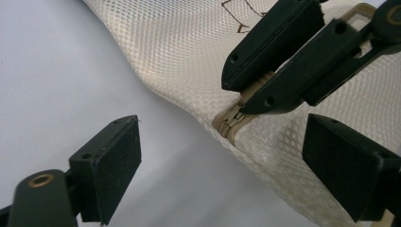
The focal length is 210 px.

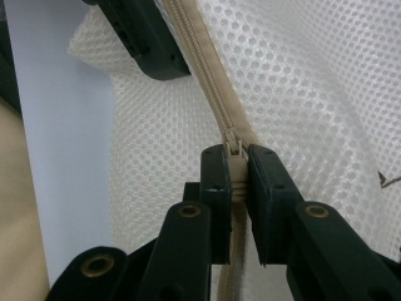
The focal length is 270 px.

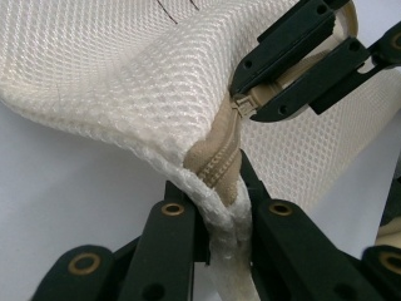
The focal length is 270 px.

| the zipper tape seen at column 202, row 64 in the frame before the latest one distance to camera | 94 mm |
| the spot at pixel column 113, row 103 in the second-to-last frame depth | 162 mm |
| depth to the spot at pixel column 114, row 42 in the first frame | 196 mm |
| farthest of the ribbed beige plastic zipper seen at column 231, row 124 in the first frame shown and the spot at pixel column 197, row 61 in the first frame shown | the spot at pixel column 197, row 61 in the first frame shown |
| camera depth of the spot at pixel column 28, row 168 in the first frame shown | 131 mm |
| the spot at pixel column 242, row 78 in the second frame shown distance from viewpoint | 95 mm |
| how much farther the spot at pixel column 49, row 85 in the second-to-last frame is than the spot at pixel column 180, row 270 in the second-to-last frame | 114 mm |
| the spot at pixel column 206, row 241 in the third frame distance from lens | 75 mm |
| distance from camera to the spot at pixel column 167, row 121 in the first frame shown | 157 mm |
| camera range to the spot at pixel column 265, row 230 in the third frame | 63 mm |
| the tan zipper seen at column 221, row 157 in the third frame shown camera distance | 75 mm |
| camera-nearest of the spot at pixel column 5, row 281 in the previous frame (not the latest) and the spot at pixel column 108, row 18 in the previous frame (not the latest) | the spot at pixel column 108, row 18 in the previous frame (not the latest) |
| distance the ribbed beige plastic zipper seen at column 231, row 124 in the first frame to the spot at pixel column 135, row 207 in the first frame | 80 mm |
